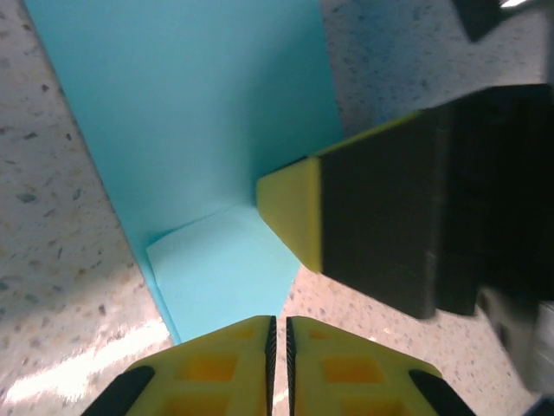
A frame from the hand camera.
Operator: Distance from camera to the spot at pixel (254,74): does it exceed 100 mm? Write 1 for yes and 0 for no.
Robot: 1
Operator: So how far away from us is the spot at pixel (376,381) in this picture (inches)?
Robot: 2.4 in
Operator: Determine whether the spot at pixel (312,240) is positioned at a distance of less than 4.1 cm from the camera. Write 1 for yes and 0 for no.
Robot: 0
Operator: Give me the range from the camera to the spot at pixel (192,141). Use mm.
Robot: 117 mm
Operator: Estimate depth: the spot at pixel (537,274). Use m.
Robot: 0.080 m
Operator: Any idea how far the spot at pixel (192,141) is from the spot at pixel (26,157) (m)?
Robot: 0.048 m
